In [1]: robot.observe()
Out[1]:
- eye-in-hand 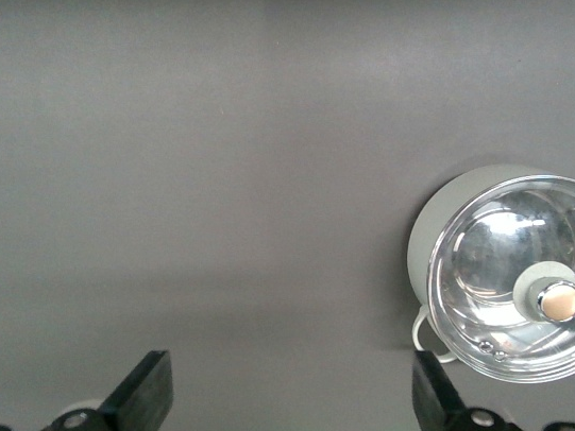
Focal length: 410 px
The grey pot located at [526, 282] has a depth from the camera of 41.6 cm.
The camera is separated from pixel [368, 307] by 60.6 cm.
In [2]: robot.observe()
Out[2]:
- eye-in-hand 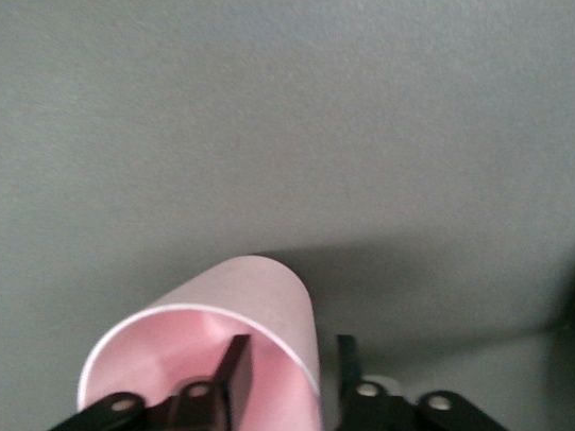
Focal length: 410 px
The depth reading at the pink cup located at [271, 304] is 13.7 cm.
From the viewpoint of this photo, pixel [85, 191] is 20.5 cm away.
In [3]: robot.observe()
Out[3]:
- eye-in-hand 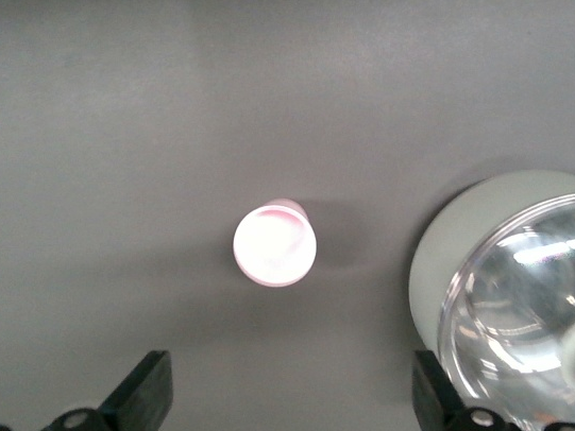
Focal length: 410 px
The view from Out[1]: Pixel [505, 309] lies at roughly 52.8 cm from the camera.
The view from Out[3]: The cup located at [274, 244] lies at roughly 40.6 cm from the camera.
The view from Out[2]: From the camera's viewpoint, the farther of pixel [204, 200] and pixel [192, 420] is pixel [204, 200].
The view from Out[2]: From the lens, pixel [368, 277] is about 19.7 cm away.
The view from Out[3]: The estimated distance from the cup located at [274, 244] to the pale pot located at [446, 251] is 16.3 cm.
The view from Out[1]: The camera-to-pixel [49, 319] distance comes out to 65.3 cm.
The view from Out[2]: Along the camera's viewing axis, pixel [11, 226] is 21.2 cm out.
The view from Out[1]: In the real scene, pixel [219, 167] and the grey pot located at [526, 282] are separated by 41.2 cm, point to point.
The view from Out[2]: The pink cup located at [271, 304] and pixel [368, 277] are 7.4 cm apart.
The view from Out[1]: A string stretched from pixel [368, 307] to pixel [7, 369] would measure 58.1 cm.
